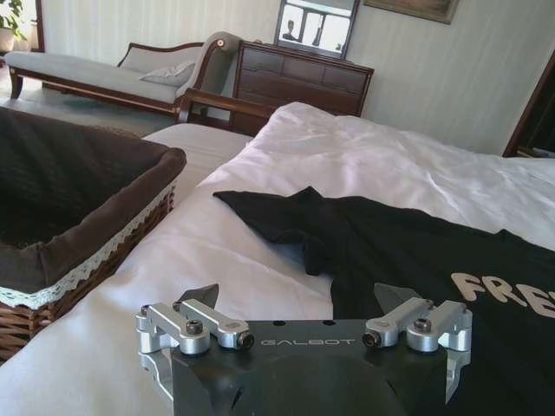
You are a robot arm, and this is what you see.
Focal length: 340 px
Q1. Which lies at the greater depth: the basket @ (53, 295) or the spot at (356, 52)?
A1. The spot at (356, 52), I'd say.

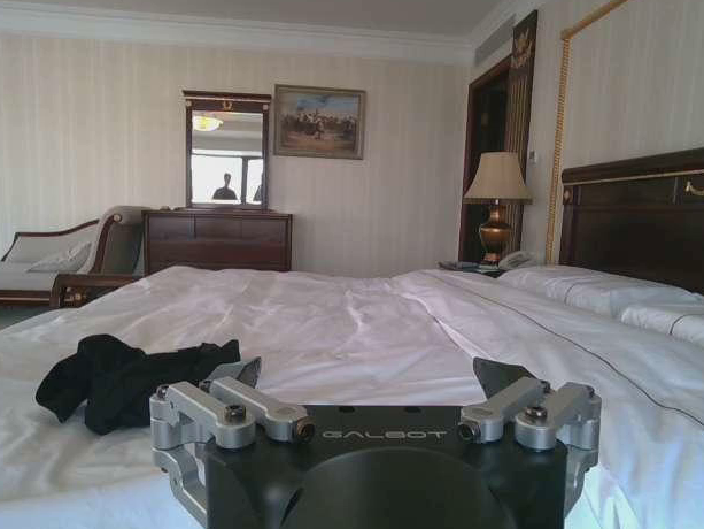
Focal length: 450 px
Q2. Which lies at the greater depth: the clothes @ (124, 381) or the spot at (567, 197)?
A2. The spot at (567, 197), I'd say.

